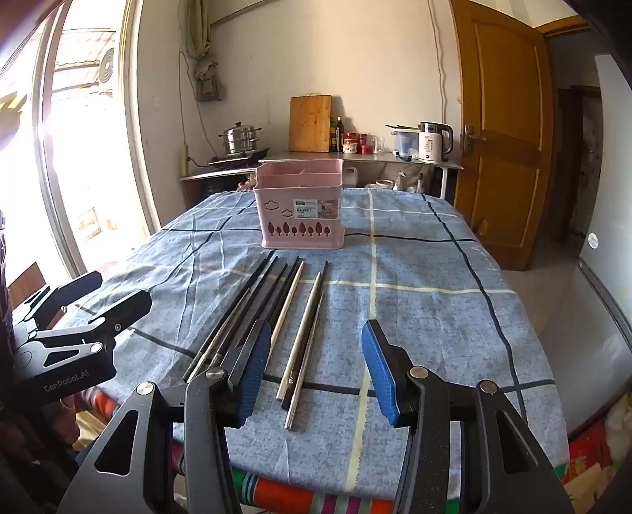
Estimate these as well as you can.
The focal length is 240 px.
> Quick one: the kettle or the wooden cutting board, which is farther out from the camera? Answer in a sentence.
I'd go with the wooden cutting board.
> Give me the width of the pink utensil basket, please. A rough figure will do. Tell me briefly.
About 140 mm.
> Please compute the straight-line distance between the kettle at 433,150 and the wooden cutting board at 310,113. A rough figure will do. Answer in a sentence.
My estimate is 906 mm.
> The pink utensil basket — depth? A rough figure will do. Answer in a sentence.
I'd say 375 mm.
